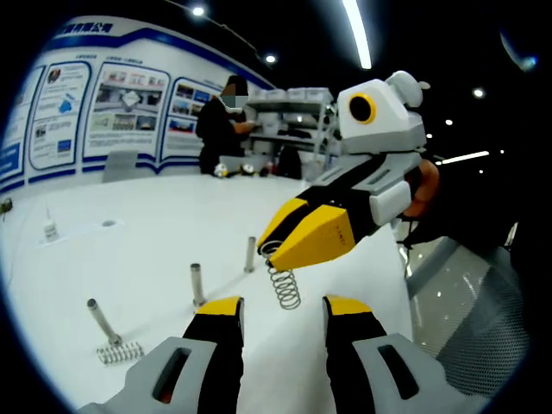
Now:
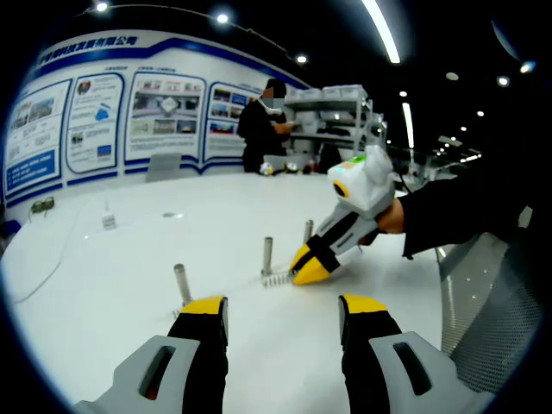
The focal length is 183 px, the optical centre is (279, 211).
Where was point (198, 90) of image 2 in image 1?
[162, 84]
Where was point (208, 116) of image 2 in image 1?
[168, 113]
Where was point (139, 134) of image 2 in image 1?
[98, 129]
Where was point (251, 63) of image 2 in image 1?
[219, 59]
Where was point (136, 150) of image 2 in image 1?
[95, 146]
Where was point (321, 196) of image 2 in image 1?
[275, 201]
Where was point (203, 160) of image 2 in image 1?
[160, 159]
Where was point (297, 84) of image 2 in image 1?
[262, 84]
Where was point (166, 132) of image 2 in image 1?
[126, 128]
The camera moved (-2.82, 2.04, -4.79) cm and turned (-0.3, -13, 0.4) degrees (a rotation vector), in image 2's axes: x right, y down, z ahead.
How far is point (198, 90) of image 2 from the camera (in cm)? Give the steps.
In image 1: (162, 84)
Lens distortion: too large to triangulate
Estimated depth ≈ 173.1 cm
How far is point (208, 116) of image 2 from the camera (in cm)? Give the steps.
In image 1: (168, 113)
Lens distortion: too large to triangulate
Estimated depth ≈ 197.2 cm
